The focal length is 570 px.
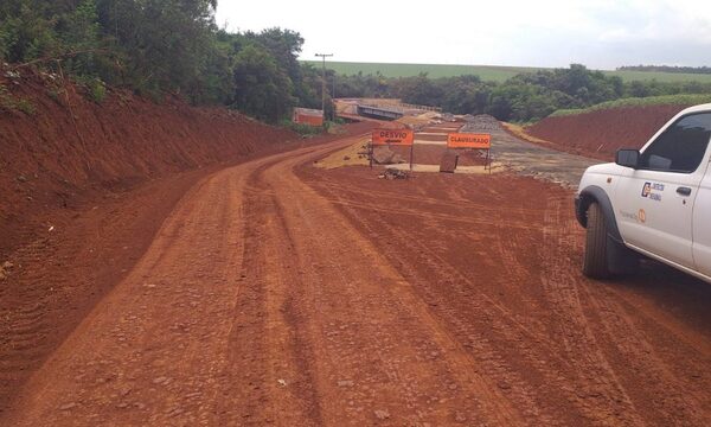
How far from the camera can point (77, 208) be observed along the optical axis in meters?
11.6

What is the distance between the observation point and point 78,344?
4.70m

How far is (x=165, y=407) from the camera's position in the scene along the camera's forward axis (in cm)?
364

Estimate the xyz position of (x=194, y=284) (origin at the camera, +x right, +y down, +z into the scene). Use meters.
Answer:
(-1.77, 0.78, 6.29)

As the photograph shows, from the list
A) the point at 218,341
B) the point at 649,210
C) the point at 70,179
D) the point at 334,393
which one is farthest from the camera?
the point at 70,179

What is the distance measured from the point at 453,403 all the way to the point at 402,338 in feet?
3.59

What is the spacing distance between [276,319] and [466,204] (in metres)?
7.99

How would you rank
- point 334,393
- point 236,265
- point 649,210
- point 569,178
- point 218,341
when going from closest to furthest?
point 334,393 → point 218,341 → point 649,210 → point 236,265 → point 569,178

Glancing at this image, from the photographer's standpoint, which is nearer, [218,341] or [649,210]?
[218,341]

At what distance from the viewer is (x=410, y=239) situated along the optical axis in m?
8.73

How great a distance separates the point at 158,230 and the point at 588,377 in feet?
23.7

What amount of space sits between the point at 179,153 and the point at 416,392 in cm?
2116

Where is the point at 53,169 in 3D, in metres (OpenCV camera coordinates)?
(-6.78, -1.00, 12.85)

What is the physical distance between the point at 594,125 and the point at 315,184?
3225 centimetres

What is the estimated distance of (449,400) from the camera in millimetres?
3732

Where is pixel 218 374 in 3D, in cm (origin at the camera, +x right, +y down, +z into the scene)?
(-98, 115, 411)

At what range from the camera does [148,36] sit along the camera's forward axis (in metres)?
25.2

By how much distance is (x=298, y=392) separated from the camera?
385 centimetres

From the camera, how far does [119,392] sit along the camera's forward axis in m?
3.86

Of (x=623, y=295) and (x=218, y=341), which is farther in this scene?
(x=623, y=295)

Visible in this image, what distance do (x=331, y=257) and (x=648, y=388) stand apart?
4.28 metres

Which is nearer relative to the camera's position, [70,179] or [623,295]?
[623,295]

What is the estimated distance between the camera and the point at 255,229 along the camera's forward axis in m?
9.35
